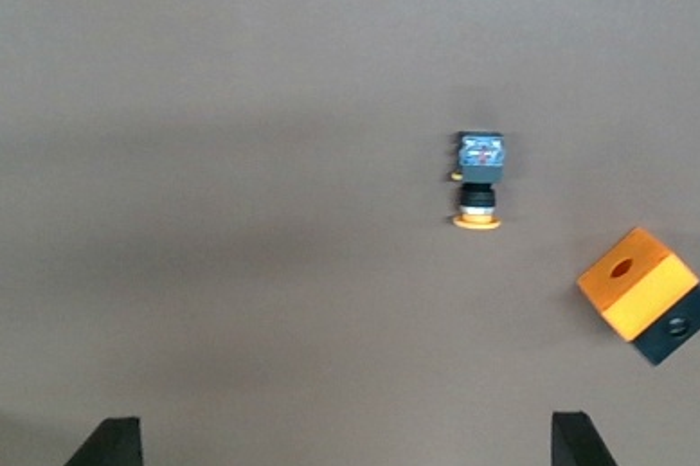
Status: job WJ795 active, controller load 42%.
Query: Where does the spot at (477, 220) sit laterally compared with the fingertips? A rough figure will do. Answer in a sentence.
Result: The lateral shift required before the jaws line up with the spot at (477, 220) is 3 inches to the right.
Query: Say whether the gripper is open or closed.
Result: It's open.
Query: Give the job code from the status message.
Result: WJ795
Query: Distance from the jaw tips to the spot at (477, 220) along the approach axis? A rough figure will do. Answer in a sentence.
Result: Measured along the approach axis, the fingertips are short of the spot at (477, 220) by 16 inches.
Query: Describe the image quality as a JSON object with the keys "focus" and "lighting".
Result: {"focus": "slightly soft", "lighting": "dim, with soft shadows"}
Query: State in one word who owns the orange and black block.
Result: Unknown
